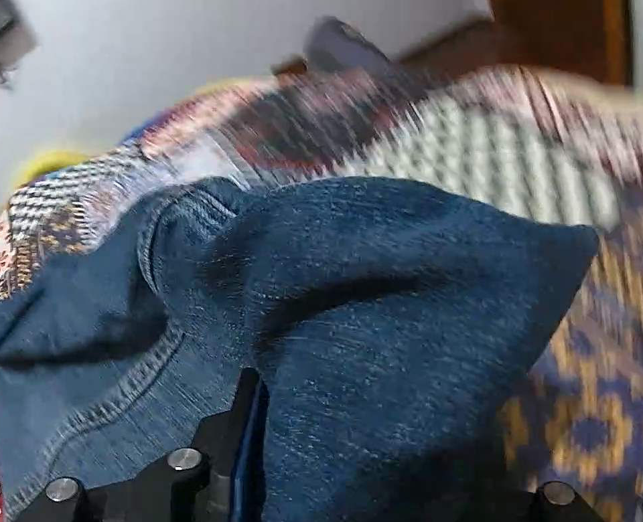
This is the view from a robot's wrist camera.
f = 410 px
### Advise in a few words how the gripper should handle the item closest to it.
Pinch the fabric firmly, lift slowly

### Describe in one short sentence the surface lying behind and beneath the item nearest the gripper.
It is a colorful patchwork of patterned fabric.

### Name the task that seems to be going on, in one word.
Folding

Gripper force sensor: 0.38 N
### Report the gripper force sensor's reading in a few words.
0.38 N

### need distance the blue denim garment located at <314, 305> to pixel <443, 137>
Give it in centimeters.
~26.3 cm.

